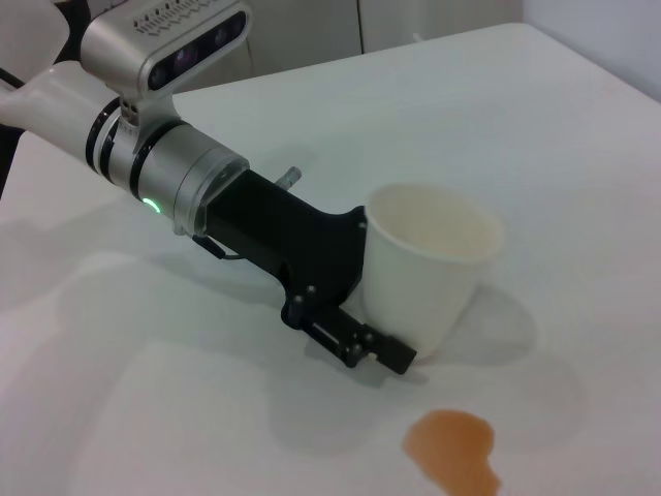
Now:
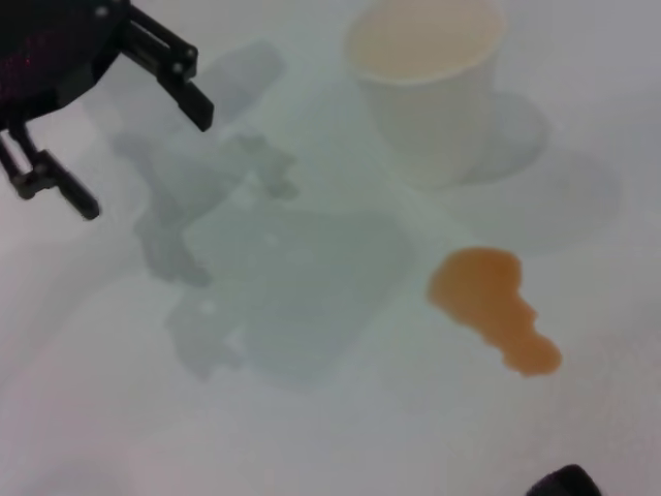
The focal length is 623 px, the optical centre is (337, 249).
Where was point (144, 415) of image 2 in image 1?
out of view
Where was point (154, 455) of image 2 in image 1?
out of view
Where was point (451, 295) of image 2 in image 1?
[426, 449]
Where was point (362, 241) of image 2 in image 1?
[354, 382]
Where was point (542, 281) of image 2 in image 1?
[512, 455]
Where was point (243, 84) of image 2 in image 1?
hidden
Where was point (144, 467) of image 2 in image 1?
out of view
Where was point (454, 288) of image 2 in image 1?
[430, 444]
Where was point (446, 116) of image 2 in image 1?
[448, 286]
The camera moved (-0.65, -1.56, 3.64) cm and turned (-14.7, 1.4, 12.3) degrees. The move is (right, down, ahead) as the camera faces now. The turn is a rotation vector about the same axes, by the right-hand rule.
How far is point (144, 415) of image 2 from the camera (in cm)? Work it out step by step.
Same point in image 1: out of view, so can't triangulate
Estimated depth ≈ 31.3 cm
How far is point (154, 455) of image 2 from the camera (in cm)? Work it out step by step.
Same point in image 1: out of view, so can't triangulate
Estimated depth ≈ 29.9 cm
